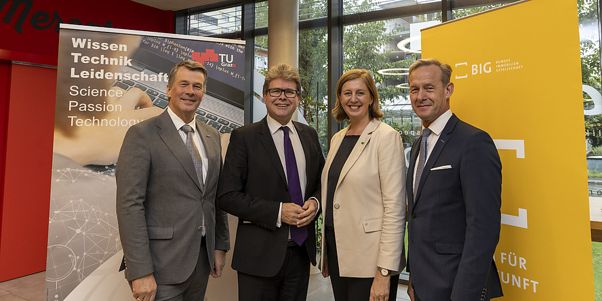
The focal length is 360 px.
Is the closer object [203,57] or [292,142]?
[292,142]

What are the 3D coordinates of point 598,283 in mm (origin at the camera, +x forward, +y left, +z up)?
(3436, -2877, -1280)

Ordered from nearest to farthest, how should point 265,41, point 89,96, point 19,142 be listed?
point 89,96, point 19,142, point 265,41

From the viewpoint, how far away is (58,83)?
8.62ft

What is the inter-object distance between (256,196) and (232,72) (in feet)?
4.94

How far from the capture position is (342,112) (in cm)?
215

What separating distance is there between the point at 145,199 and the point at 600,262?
4.11m

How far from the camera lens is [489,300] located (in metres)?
1.52

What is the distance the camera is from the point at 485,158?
144cm

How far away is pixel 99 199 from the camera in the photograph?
2740 mm

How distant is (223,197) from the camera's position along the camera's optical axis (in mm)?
1925

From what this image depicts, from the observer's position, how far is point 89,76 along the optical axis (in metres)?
2.69

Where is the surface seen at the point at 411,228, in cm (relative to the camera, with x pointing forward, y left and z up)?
(168, -52, -37)

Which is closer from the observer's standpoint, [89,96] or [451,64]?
[451,64]

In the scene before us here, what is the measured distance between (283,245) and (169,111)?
0.96 metres

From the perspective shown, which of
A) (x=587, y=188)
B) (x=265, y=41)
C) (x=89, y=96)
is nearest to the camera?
(x=587, y=188)

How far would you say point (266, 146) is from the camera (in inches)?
78.3

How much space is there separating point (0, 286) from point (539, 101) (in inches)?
215

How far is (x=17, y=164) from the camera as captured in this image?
14.0ft

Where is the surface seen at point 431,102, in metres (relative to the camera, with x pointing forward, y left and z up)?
(1.66, -0.61, 0.22)

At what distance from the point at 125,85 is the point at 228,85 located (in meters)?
0.80

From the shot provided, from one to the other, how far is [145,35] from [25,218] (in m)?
3.12

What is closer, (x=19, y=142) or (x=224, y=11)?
(x=19, y=142)
